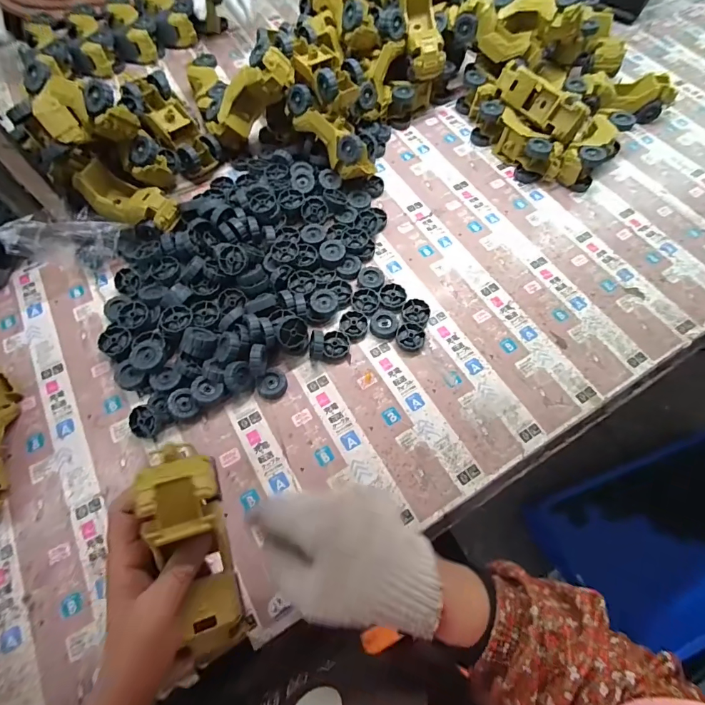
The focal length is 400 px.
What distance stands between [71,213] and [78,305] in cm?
13.4

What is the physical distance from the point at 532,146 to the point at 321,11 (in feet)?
1.339

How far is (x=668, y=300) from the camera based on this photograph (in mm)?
562

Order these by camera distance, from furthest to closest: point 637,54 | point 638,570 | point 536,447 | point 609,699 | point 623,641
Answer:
1. point 638,570
2. point 637,54
3. point 536,447
4. point 623,641
5. point 609,699

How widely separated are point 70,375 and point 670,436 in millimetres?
1389

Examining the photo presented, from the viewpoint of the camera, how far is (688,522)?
3.500 feet

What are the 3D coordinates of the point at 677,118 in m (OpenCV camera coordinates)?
(0.605, -0.435, 0.740)

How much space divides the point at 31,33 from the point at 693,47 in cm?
133.2

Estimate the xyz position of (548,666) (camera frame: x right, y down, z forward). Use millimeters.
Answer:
(139, 223, 282)

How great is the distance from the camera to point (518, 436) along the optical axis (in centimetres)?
48.5

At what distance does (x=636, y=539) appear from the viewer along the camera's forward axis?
3.597 ft

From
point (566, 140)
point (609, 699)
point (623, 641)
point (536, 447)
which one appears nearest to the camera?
point (609, 699)

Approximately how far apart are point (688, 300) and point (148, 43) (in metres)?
1.039

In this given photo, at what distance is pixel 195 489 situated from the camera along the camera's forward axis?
0.938ft

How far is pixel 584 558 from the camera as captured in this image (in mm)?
1080

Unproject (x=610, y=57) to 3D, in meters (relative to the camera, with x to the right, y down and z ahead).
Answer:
(0.484, -0.553, 0.746)

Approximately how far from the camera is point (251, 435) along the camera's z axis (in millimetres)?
484

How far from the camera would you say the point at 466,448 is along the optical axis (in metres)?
0.478

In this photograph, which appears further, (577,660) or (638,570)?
(638,570)

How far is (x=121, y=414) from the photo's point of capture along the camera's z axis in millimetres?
490

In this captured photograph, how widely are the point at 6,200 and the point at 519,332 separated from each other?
0.718m

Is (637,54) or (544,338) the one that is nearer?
(544,338)

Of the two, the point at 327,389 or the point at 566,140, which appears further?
the point at 566,140
